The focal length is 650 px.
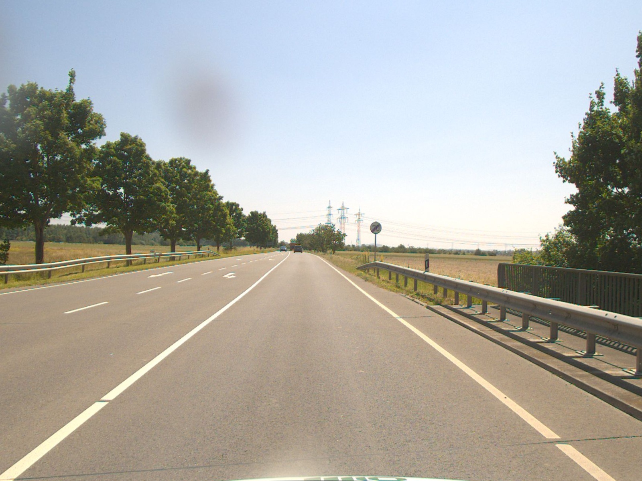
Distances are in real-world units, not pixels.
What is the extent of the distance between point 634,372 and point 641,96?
1403cm

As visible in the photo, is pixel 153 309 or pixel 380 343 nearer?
pixel 380 343

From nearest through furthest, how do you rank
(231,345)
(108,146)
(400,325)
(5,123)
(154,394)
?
1. (154,394)
2. (231,345)
3. (400,325)
4. (5,123)
5. (108,146)

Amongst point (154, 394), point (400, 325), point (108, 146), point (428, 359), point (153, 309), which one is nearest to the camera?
point (154, 394)

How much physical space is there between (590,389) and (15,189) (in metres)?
29.3

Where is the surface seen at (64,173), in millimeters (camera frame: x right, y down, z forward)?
(-12121, -3037, 30627)

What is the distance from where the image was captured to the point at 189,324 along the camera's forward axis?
1208cm

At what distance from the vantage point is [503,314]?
41.6 feet

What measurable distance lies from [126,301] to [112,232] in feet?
111

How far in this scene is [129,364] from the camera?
8038mm

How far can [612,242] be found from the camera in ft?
66.4

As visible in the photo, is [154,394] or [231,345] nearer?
[154,394]

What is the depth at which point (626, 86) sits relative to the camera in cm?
2080

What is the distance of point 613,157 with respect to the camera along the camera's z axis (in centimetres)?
1996

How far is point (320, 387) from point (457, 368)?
195cm

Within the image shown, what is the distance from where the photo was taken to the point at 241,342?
983 cm

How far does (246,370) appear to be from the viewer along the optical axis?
771cm

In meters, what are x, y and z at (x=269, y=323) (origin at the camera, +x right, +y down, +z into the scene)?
(-0.98, 1.51, 12.33)

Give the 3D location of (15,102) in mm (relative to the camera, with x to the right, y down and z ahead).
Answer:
(-14827, -6383, 31387)

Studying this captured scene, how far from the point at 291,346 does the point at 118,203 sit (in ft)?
123

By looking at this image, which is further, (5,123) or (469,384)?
(5,123)

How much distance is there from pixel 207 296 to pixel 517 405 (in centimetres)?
1386

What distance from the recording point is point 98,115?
32423 millimetres
